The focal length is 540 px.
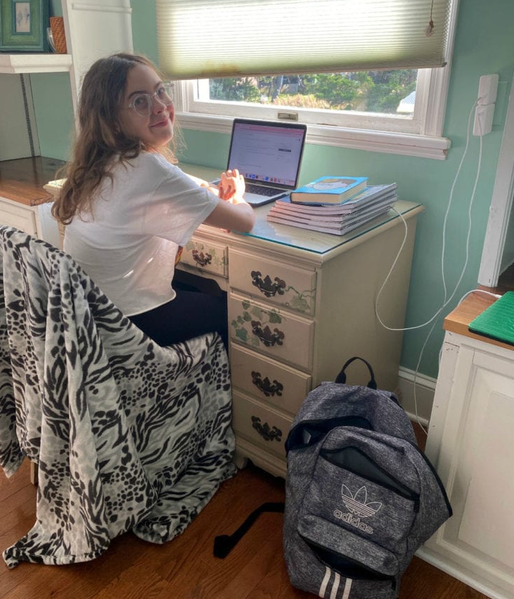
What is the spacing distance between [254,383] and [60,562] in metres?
0.70

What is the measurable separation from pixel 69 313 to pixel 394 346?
1134 millimetres

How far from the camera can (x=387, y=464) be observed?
122 cm

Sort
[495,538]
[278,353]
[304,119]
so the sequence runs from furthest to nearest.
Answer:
[304,119], [278,353], [495,538]

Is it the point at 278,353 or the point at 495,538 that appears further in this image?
the point at 278,353

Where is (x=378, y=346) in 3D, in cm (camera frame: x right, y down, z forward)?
(40, 15, 177)

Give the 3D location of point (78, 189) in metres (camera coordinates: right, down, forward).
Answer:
(-0.46, -0.28, 1.39)

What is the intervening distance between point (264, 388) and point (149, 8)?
1615 mm

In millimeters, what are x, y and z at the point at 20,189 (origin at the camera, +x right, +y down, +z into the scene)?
(-979, -454, 2240)

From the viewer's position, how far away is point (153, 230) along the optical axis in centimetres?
140

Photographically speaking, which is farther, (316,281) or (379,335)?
(379,335)

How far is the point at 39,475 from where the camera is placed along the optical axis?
1426 millimetres

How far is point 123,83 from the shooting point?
1.39m

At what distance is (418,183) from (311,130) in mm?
414

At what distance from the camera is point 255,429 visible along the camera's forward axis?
1683 millimetres

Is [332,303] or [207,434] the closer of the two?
[332,303]

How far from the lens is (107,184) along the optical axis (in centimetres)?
137

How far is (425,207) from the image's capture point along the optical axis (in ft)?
5.68

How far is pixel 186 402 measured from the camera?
1.61m

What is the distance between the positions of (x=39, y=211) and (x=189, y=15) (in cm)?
94

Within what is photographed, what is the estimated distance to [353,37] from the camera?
1680 millimetres

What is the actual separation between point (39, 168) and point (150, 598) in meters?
2.05

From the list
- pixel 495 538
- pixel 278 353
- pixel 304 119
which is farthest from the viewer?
pixel 304 119
